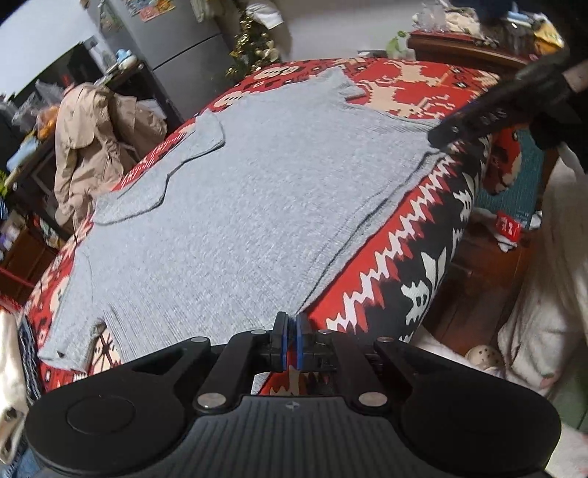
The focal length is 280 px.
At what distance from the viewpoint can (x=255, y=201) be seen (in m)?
0.259

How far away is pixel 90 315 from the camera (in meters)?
0.243

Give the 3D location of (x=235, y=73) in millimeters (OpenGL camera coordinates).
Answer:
(-332, 1049, -1288)

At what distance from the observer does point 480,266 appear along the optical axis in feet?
2.124

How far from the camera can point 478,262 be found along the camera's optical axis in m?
0.657

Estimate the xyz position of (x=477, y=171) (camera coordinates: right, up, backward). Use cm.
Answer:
(16.6, 7.7, -19.8)

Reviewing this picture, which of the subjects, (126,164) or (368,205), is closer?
(368,205)

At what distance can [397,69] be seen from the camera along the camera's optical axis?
1.177 ft

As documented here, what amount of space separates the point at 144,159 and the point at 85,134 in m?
0.490

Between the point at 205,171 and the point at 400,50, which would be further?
the point at 400,50

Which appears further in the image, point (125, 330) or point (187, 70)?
point (187, 70)

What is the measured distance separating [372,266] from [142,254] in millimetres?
244

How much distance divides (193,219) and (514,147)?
1.840 ft

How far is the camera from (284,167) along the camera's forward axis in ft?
0.905

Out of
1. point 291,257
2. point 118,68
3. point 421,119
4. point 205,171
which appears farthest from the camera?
point 118,68

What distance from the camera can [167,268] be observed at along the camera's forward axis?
0.807 feet

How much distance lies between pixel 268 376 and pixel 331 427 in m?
0.117

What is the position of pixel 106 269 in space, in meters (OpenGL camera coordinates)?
(-0.236, -0.017, -0.288)

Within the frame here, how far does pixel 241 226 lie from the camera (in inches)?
9.59

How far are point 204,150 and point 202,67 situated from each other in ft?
4.543

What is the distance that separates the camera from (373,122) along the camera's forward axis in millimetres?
273

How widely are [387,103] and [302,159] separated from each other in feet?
0.493

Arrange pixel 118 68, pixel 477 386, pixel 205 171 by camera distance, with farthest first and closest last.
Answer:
pixel 118 68 > pixel 205 171 > pixel 477 386
